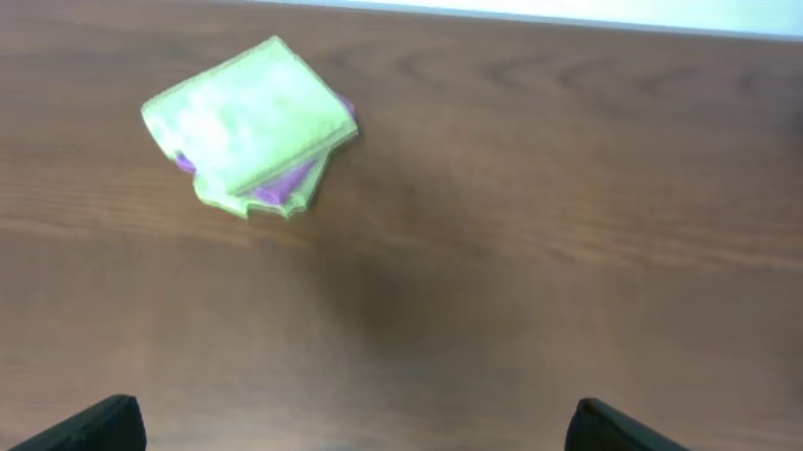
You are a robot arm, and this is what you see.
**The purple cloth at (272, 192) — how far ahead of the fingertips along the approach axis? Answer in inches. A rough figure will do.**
13in

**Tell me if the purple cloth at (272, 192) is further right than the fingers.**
no

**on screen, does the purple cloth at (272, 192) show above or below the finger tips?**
above

